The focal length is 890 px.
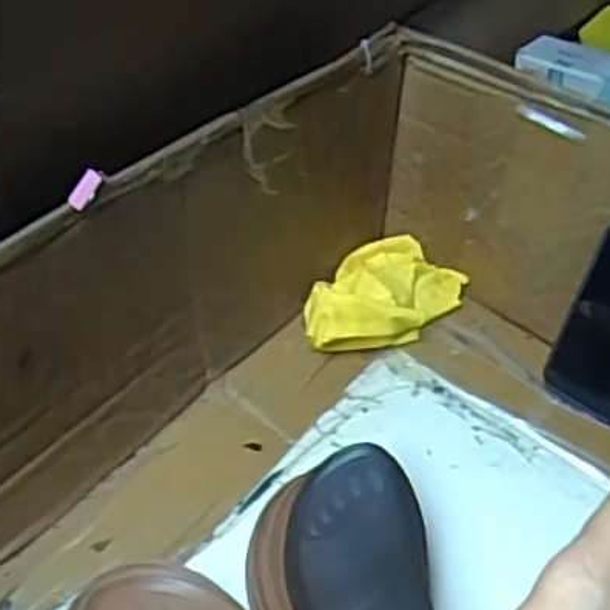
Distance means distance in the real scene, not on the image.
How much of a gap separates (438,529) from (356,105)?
0.349 metres

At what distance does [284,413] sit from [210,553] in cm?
14.3

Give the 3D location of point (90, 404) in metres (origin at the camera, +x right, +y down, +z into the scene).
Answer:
(-0.164, 0.076, 0.695)

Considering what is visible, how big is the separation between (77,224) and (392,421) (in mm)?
317

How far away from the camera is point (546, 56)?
929mm

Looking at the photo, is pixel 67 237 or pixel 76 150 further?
pixel 76 150

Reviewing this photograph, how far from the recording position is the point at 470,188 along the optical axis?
0.775 meters

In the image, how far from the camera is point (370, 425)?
75.6 centimetres

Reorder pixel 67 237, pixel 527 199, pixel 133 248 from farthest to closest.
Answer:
1. pixel 527 199
2. pixel 133 248
3. pixel 67 237

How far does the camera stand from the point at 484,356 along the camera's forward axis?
801 mm

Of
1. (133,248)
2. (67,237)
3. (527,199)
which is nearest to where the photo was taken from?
(67,237)

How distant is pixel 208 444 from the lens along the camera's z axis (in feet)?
2.406

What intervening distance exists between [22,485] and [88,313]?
0.138 metres

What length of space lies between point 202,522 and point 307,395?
143 mm

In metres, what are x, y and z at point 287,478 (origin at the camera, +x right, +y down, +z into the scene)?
(-0.014, 0.139, 0.717)

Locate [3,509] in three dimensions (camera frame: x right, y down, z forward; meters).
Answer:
(-0.219, 0.149, 0.664)

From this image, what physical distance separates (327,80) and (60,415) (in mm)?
322

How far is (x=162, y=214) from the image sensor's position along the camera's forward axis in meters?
0.656

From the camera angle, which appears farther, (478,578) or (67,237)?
(478,578)

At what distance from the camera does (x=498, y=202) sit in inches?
30.02

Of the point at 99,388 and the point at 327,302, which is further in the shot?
the point at 327,302

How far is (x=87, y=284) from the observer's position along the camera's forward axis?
634mm

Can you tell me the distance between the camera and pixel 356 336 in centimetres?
77.7
